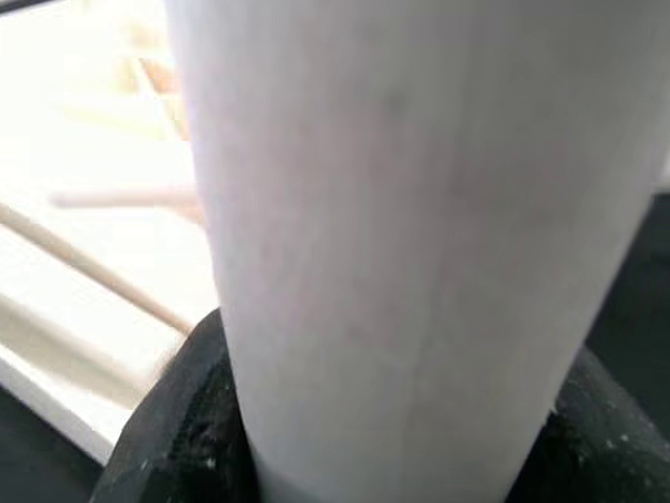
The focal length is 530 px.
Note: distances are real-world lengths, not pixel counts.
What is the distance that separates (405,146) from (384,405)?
0.025 meters

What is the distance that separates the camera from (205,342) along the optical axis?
0.069m

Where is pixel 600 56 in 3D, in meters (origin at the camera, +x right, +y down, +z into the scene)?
(0.020, -0.015, 0.040)

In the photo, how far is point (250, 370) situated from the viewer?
56 millimetres

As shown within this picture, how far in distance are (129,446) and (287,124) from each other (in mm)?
41

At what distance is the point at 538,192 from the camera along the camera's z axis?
4.6 centimetres

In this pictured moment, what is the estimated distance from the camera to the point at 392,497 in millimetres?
57

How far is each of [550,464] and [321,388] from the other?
0.097 feet

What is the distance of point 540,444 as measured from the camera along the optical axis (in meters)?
0.062

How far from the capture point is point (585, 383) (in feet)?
0.212

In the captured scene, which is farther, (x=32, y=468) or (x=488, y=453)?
(x=32, y=468)

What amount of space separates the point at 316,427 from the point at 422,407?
0.011 m

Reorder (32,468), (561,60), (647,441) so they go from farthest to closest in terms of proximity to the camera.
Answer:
(32,468) → (647,441) → (561,60)

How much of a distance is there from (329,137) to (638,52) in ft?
0.082

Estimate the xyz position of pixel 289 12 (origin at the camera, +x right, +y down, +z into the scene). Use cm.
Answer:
(-0.4, -1.8, 3.9)

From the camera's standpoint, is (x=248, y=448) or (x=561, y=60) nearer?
(x=561, y=60)

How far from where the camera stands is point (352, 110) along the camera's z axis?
0.042m

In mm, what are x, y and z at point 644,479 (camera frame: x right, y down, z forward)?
(33, 24, 57)

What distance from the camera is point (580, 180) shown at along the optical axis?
1.82 inches

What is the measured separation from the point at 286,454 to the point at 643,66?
51 mm

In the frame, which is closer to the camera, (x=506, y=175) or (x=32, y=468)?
(x=506, y=175)

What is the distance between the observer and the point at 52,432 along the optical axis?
16.9cm

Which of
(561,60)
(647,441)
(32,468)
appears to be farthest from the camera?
(32,468)
